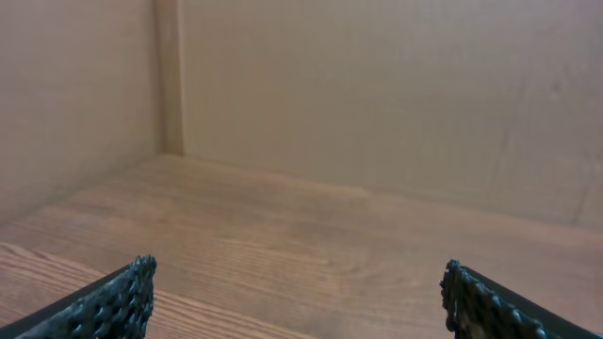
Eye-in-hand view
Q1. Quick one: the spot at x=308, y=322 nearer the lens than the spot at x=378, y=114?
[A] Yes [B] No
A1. A

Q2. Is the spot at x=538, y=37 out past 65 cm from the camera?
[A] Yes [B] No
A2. B

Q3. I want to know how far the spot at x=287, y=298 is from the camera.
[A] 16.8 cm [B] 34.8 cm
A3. B

